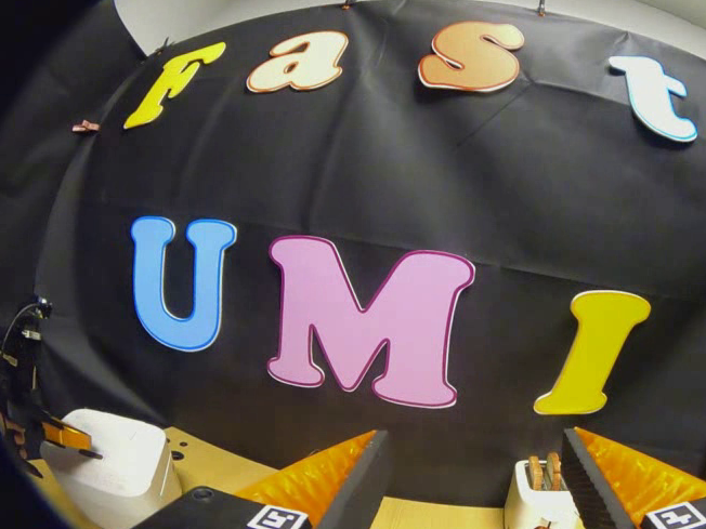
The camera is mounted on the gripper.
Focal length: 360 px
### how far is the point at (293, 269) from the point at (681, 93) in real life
approximately 100 cm

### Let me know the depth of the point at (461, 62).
approximately 64 cm

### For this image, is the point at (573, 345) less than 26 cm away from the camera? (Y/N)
N

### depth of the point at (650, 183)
approximately 47 cm

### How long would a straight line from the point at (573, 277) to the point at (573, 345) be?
approximately 15 cm

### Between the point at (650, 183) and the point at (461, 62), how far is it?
approximately 51 cm

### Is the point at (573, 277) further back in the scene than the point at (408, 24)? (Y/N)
N

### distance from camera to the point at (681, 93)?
approximately 45 cm

